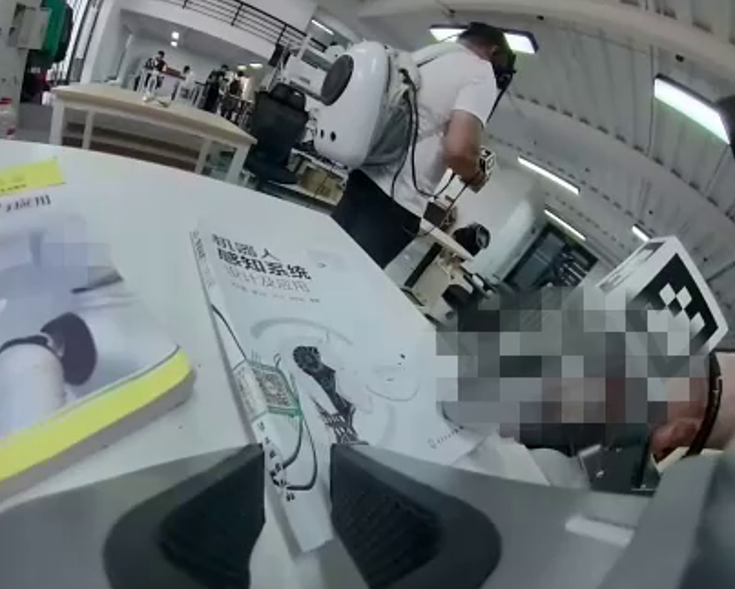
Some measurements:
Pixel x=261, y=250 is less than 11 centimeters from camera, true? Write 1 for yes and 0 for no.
0
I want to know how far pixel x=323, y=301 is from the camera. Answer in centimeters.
Approximately 25.5 centimeters.
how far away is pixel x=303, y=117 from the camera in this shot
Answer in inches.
Approximately 86.2 inches.
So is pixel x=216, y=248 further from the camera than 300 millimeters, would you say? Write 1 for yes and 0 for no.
0
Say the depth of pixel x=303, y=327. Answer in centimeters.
Approximately 20.4 centimeters.
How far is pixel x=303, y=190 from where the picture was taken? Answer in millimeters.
Approximately 3699 millimeters.
